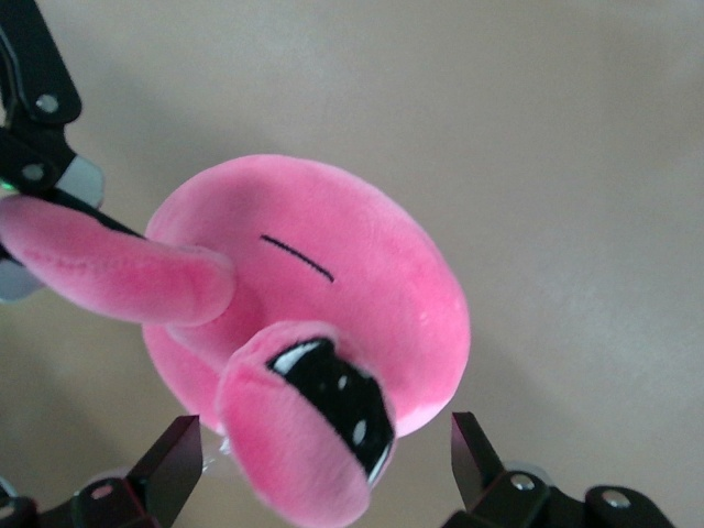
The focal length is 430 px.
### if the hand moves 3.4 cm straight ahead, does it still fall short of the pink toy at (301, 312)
yes

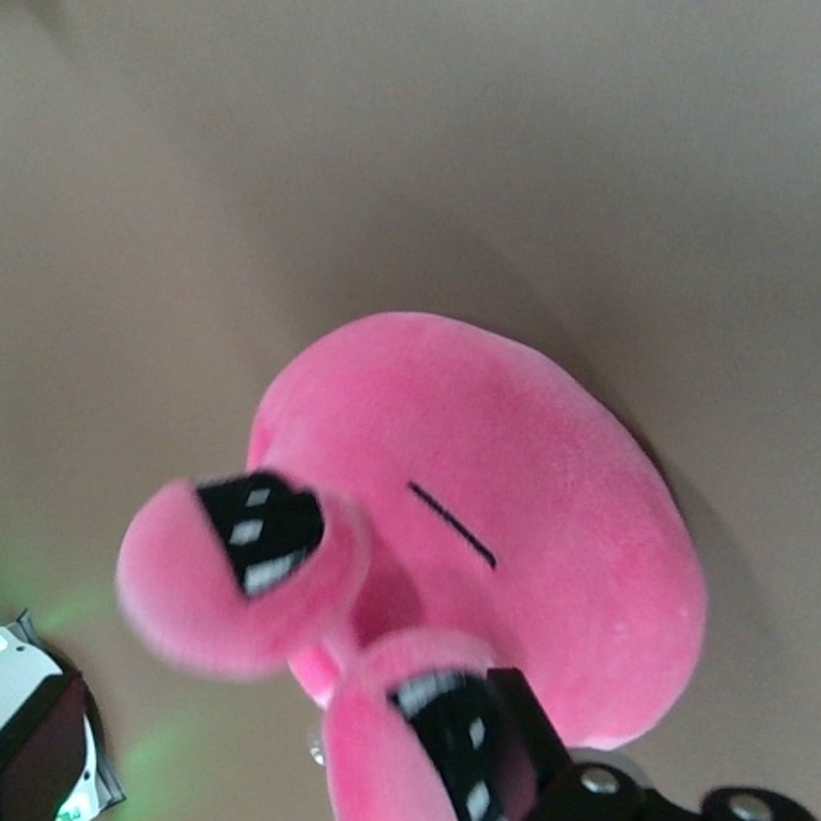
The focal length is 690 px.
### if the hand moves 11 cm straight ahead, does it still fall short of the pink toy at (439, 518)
no

